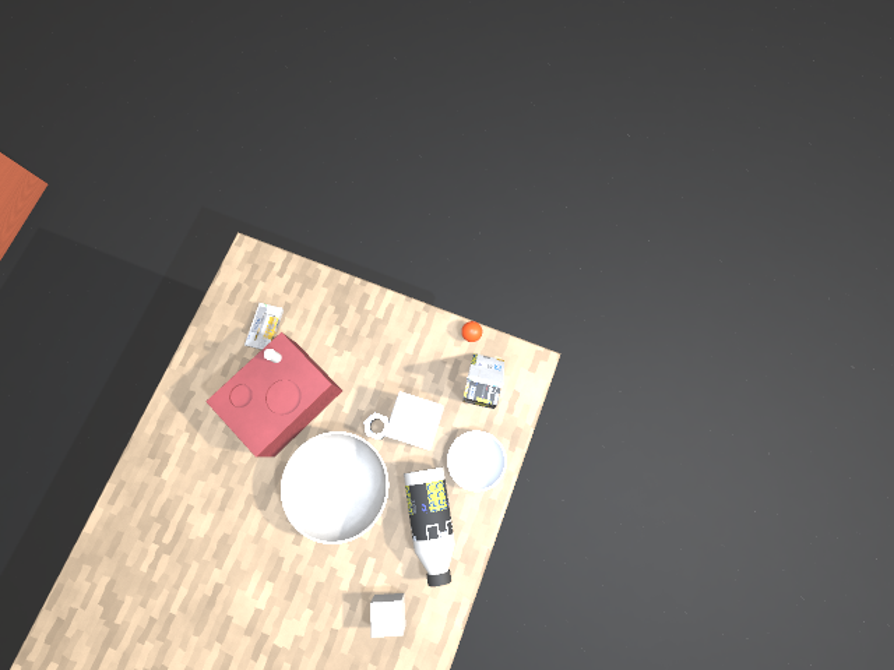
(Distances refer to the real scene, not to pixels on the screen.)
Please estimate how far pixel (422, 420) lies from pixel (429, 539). 5.6 inches.
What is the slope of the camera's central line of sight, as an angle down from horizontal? 77 deg.
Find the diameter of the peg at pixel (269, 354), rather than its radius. 0.5 inches.
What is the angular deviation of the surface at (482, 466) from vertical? 88 deg.
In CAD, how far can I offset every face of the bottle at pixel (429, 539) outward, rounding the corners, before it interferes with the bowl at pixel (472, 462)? 0.3 inches.
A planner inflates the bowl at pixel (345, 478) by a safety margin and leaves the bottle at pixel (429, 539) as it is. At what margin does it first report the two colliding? 0.8 inches.
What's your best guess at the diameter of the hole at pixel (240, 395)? 1.2 inches.
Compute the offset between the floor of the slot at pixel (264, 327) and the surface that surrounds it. 0.2 inches.
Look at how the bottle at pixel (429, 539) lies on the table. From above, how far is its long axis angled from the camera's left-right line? 81 deg.
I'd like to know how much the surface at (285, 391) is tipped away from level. 0 deg.
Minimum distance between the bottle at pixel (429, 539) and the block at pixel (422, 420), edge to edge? 0.9 inches.
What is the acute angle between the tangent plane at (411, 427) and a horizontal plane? 0 deg.
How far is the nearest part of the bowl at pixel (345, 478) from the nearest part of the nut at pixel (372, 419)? 0.5 inches.
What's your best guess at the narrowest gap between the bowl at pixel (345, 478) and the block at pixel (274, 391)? 0.9 inches.
